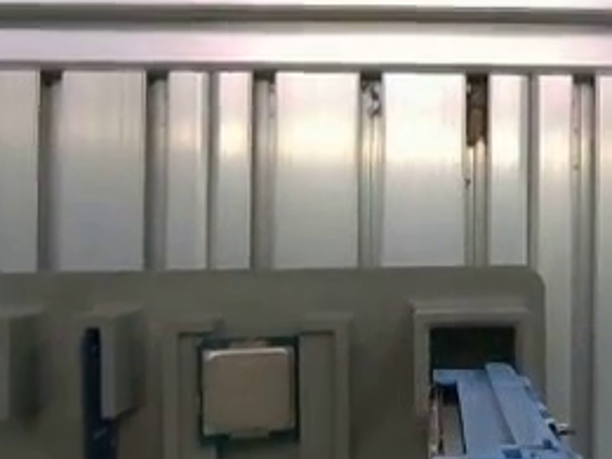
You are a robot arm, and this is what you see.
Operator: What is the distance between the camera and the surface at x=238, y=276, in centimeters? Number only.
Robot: 34.7
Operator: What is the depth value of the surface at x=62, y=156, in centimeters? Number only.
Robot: 36.6
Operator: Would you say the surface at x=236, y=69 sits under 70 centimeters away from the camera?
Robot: yep
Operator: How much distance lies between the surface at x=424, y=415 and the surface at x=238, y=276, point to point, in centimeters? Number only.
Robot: 8.6
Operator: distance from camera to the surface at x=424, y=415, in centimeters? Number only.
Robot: 30.8
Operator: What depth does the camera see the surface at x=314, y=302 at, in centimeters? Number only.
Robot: 34.2
